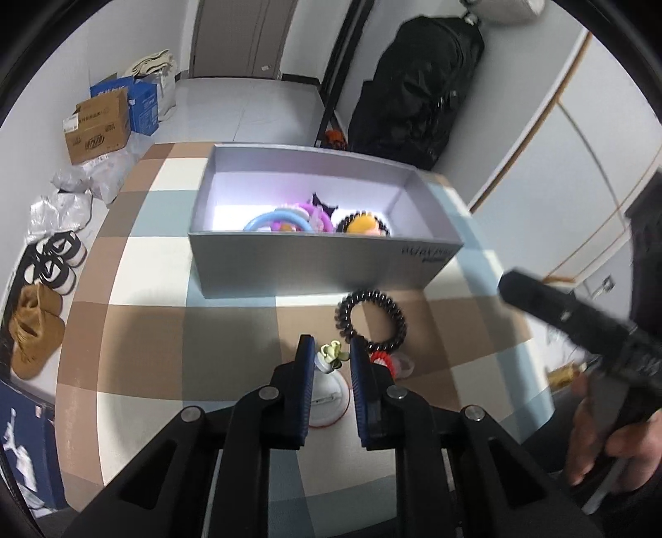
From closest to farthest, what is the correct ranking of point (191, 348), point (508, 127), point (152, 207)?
point (191, 348) → point (152, 207) → point (508, 127)

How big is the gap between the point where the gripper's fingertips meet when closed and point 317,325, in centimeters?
4.3

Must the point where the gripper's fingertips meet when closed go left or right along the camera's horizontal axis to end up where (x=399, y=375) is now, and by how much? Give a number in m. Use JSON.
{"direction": "right", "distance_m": 0.048}

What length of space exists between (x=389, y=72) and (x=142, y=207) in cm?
52.7

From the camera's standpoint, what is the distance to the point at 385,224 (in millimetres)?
251

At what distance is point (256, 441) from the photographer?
5.7 centimetres

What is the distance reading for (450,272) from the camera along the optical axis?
240 millimetres

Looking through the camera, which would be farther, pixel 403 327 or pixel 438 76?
pixel 438 76

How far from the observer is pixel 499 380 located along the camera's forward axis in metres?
0.18

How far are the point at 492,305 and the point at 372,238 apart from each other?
0.18m

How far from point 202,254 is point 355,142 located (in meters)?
0.56

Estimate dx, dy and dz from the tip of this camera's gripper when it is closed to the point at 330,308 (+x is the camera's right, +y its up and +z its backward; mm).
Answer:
(0, 16, -51)

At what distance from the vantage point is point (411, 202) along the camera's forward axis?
22.6 centimetres

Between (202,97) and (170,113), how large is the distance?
37.4cm

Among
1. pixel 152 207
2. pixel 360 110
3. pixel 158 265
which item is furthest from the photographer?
pixel 360 110

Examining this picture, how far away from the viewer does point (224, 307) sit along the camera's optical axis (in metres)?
0.16

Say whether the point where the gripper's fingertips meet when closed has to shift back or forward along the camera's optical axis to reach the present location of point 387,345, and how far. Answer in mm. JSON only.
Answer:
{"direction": "forward", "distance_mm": 39}

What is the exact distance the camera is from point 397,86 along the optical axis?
0.38 metres

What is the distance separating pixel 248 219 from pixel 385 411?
0.18 metres

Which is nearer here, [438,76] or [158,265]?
[158,265]

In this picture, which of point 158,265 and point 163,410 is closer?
point 163,410

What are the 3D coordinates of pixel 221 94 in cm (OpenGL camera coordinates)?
(-77.6, 134.4, -133.2)

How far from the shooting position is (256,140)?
3.434 feet

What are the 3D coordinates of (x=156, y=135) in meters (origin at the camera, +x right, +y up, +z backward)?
(-0.878, 0.739, -0.903)

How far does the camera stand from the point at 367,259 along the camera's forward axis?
158mm

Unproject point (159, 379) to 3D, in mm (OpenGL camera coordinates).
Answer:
(-102, -58, -119)

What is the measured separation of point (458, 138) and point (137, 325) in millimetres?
614
